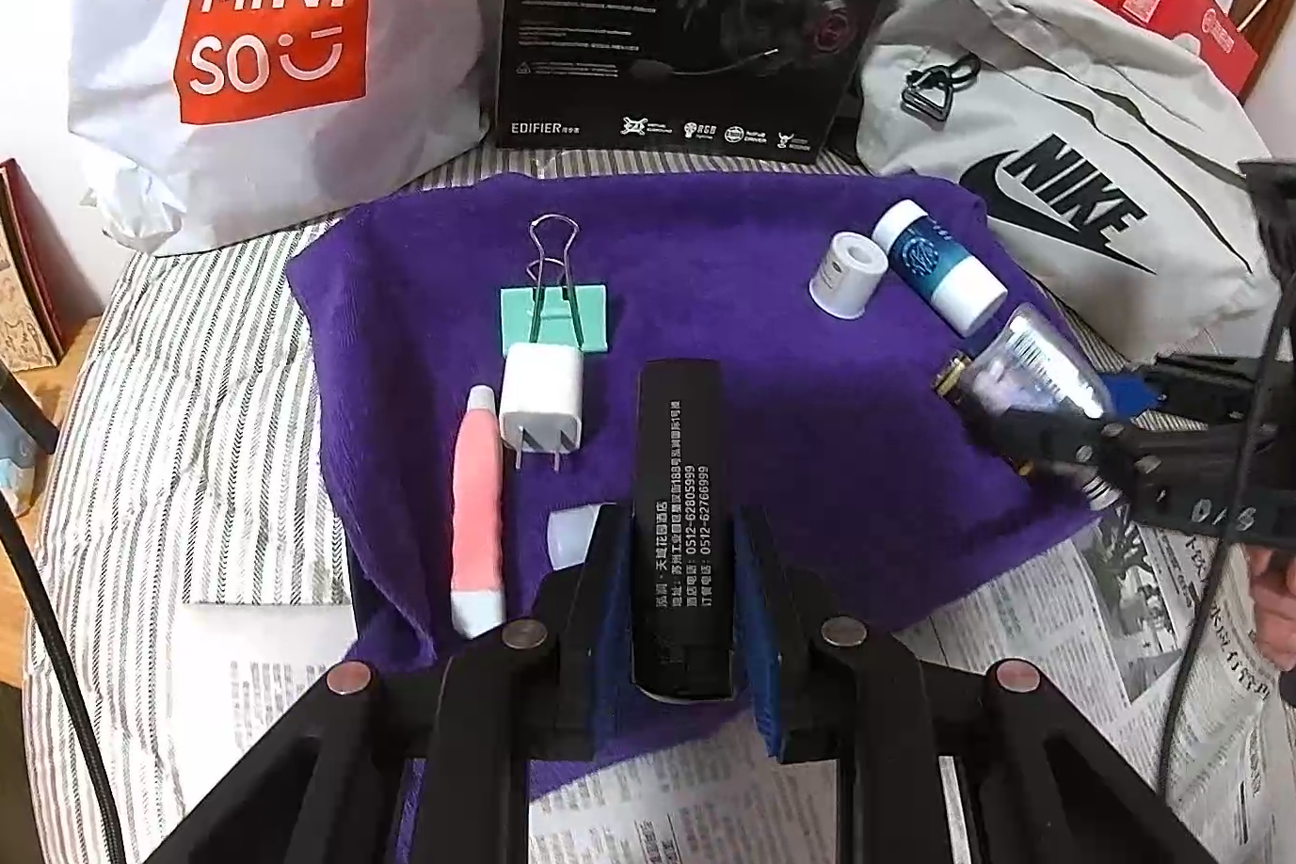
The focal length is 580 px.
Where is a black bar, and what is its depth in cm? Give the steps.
Location: (678, 523)
Edges: (635, 530), (732, 529)
Apparent size = √((732 − 635)² + (530 − 529)²) = 97 px
Physical size ≈ 2.0 cm
Depth = focal length × physical size ÷ apparent size = 580 × 2.0 ÷ 97 = 12.0 cm
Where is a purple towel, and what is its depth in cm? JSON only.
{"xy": [765, 382], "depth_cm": 23.8}
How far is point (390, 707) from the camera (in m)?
0.064
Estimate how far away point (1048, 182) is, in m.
0.293
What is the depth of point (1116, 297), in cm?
30.4
